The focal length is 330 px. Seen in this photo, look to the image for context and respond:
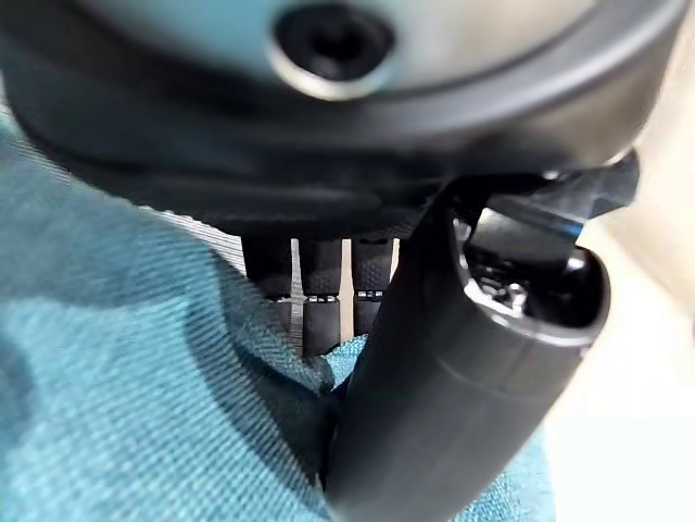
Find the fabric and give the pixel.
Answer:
(130, 413)

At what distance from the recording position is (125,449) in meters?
0.065

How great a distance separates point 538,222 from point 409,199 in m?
0.026

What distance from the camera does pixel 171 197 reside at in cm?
7.2

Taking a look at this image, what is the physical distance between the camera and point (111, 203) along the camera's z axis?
0.089 meters

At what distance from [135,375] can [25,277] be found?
31 mm

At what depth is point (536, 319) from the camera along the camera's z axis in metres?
0.062

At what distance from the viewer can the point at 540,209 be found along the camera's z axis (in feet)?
0.213

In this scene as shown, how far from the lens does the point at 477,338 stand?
0.065 metres

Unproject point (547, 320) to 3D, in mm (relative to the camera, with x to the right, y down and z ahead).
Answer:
(34, 9, 61)

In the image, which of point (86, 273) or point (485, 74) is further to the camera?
point (86, 273)

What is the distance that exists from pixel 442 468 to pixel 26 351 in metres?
0.093

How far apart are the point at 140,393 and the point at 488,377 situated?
7.5cm

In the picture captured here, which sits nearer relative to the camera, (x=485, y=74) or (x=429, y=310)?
(x=485, y=74)

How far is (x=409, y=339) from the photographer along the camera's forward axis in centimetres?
7.8

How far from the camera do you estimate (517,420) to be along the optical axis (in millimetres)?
72

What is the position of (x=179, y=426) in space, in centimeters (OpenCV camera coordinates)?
(-4.3, 3.6, 7.6)
